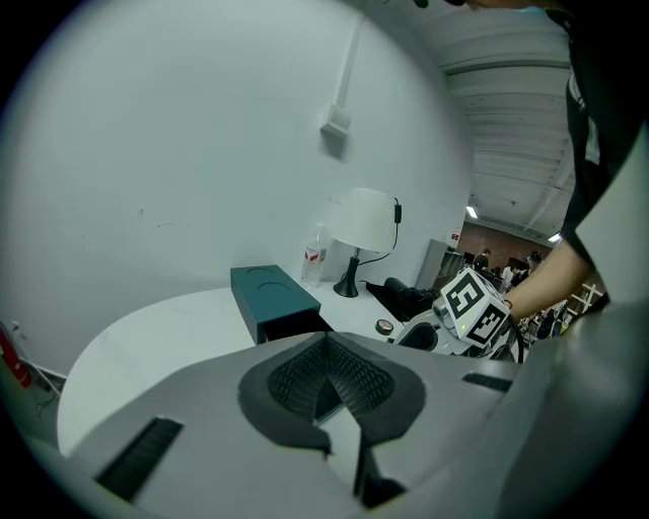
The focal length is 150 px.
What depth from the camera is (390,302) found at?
20.75 inches

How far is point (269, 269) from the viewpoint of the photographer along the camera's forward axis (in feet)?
1.51

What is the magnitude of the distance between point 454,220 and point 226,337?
1864mm

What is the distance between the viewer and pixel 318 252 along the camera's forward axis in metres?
0.49

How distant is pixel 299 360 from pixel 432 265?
49.84 inches

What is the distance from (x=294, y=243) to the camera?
507mm

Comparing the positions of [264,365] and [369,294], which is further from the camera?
[369,294]

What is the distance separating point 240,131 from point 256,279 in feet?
1.33

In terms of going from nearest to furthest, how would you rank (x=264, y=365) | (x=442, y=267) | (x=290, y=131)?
1. (x=264, y=365)
2. (x=290, y=131)
3. (x=442, y=267)

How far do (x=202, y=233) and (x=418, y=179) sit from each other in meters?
1.02

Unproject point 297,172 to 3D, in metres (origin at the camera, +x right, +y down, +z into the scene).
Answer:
(-0.079, -0.265, 0.431)

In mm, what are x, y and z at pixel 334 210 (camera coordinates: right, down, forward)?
(39, -176, 539)

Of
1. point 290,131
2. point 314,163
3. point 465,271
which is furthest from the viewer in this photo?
point 314,163

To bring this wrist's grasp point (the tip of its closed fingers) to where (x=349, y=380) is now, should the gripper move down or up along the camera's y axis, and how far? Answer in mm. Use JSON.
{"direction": "down", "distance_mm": 21}

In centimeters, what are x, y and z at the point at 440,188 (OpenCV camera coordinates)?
(84.8, -51.3, 89.0)

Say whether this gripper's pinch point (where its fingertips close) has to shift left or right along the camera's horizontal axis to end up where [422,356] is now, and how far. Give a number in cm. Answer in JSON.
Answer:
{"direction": "right", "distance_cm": 4.5}

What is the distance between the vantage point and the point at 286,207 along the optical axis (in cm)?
45.3

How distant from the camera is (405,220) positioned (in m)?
0.77

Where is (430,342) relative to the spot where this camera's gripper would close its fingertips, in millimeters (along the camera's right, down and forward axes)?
(181, 94, 107)

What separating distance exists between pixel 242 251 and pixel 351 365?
442 mm

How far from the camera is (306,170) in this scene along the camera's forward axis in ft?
1.45

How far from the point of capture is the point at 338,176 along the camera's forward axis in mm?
501

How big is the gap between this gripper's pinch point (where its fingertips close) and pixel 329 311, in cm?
33.9

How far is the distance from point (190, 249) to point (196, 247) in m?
0.02

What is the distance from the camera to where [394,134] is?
1.806 ft

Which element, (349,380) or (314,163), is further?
(314,163)

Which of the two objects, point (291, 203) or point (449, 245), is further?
point (449, 245)
